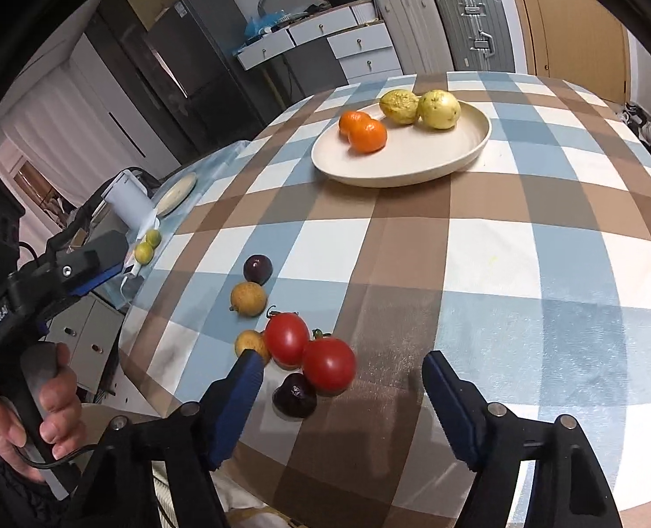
<question>What depth does the camera see the cream plate at (417, 161) at? No need to be exact.</question>
<answer>24cm</answer>
<question>Need the closer of the surface at (217, 240) and the plum at (295, 395) to the camera.</question>
<answer>The plum at (295, 395)</answer>
<question>Tell me the distance from the camera to the surface at (538, 232). No need to be exact.</question>
<answer>15cm</answer>
<question>The surface at (352, 377) and the plum at (295, 395): distance? No need to be exact.</question>
<answer>3cm</answer>
<question>Compute the depth of the surface at (348, 157) in camera coordinates. No need to be exact.</question>
<answer>29cm</answer>
<question>How far does the camera sit from the surface at (445, 245)? No need to be exact.</question>
<answer>18cm</answer>
<question>Compute the depth of the surface at (456, 192) in camera coordinates. No need to be exact.</question>
<answer>20cm</answer>
<question>How far does the cream plate at (417, 161) sit from the surface at (348, 157)? No need to be exact.</question>
<answer>8cm</answer>
